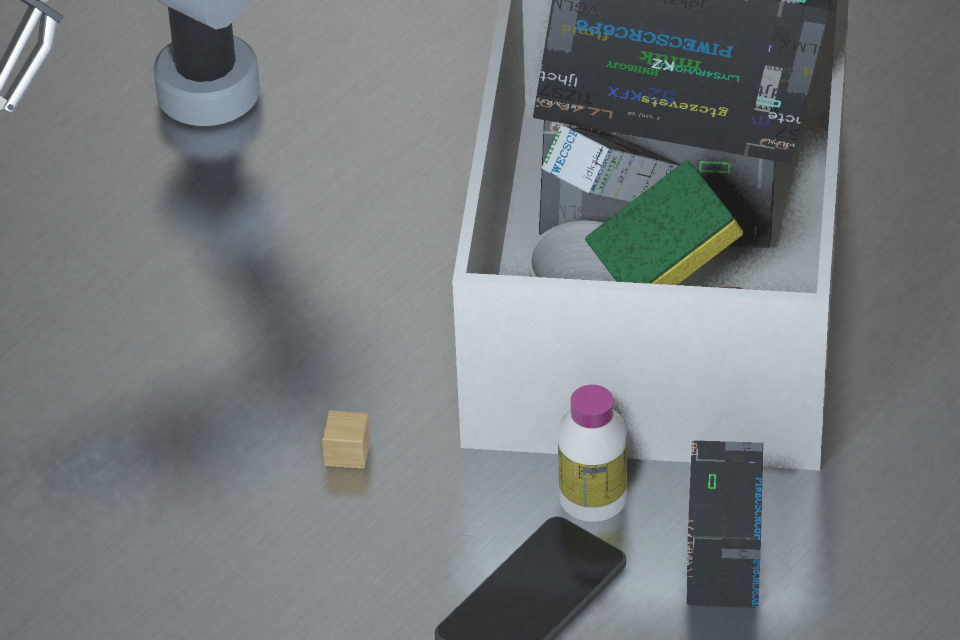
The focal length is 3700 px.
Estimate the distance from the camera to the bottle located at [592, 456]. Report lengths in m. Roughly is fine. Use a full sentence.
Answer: The distance between the lens and the bottle located at [592, 456] is 2.6m.
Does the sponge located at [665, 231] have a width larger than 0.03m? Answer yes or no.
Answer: Yes
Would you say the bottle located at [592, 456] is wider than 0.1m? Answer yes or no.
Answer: No
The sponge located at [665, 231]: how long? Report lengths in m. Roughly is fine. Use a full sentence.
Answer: From one end to the other, the sponge located at [665, 231] is roughly 0.1m.
